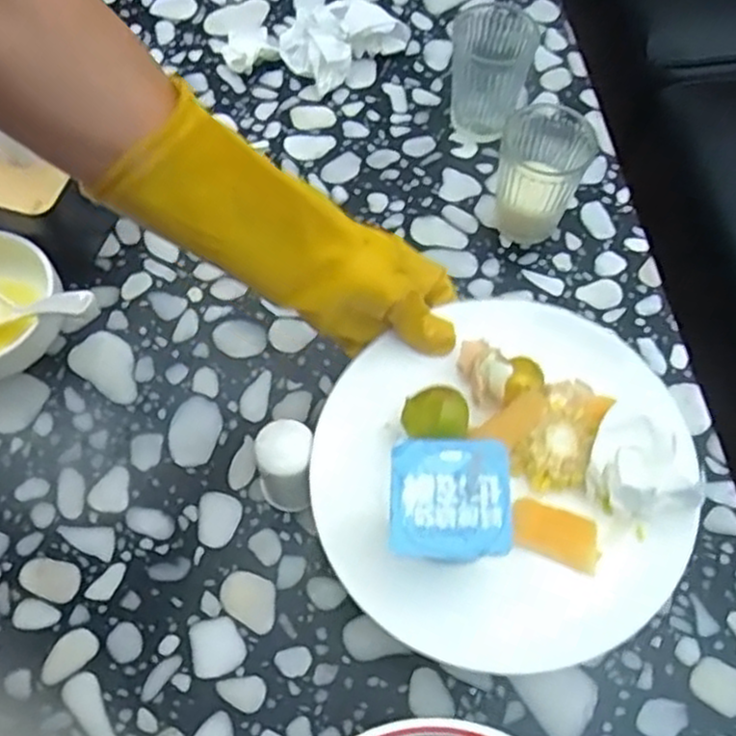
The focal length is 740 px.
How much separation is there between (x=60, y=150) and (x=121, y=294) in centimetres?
26.1

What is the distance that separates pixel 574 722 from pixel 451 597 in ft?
0.40

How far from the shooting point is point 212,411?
548 mm

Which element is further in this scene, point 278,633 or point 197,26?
point 197,26

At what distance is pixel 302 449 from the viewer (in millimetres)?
465

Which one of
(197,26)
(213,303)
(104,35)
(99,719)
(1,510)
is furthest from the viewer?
(197,26)

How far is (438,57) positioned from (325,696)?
0.56 m

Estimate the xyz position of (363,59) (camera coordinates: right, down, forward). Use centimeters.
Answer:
(-0.4, -29.6, 71.3)

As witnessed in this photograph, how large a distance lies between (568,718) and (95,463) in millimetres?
361

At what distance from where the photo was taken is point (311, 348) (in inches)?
22.57

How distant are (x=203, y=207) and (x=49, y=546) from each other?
10.89 inches

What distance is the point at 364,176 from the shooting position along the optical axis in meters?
0.66

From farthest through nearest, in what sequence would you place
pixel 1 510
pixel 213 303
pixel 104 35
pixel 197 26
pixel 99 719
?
1. pixel 197 26
2. pixel 213 303
3. pixel 1 510
4. pixel 99 719
5. pixel 104 35

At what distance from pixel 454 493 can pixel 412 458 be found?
0.095 feet

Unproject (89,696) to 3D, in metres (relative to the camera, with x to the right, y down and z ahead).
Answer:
(-0.174, 0.205, 0.465)

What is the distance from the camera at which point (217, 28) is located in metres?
0.73

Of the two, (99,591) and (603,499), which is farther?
(99,591)

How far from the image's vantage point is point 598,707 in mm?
465

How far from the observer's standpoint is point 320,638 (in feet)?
1.57

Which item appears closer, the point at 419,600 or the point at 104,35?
the point at 104,35

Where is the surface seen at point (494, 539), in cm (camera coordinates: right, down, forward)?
(6.5, 8.8, 38.1)

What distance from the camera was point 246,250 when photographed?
397 millimetres

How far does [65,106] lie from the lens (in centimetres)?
32.2
